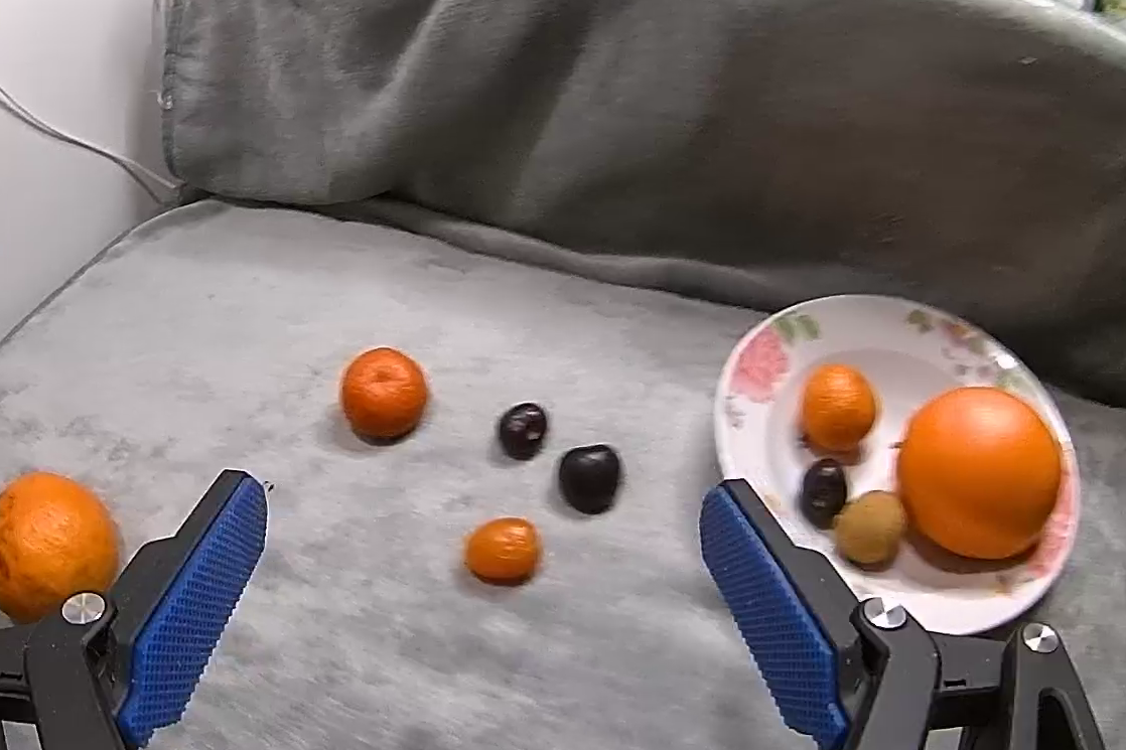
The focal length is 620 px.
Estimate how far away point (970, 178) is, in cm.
22.0
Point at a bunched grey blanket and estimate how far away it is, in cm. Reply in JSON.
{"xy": [676, 82], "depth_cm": 26.8}
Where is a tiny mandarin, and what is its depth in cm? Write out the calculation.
Location: (502, 551)
Edges: (462, 552), (543, 552)
Span in the image = 543 - 462 = 81 px
Actual span: about 2.9 cm
Distance = focal length * actual span / span in the image = 620 * 2.9 / 81 = 22.2 cm
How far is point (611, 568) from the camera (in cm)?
21.5
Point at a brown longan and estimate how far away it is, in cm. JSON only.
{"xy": [869, 529], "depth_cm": 18.4}
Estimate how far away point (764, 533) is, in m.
0.089
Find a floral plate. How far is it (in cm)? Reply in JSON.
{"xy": [968, 610], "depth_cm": 14.6}
